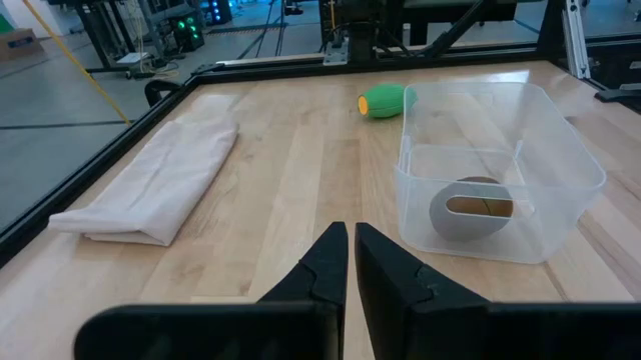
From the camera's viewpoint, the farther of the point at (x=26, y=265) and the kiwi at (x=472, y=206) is the point at (x=26, y=265).
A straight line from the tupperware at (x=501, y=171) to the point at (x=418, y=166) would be 0.09 meters long.
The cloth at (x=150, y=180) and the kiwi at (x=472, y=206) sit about 0.35 meters from each other.
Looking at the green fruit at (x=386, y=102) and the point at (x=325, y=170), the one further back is the green fruit at (x=386, y=102).
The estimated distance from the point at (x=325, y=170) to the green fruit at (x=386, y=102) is 0.15 meters.
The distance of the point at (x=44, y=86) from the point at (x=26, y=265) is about 4.75 meters.
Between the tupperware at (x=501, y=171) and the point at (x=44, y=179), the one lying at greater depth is the point at (x=44, y=179).
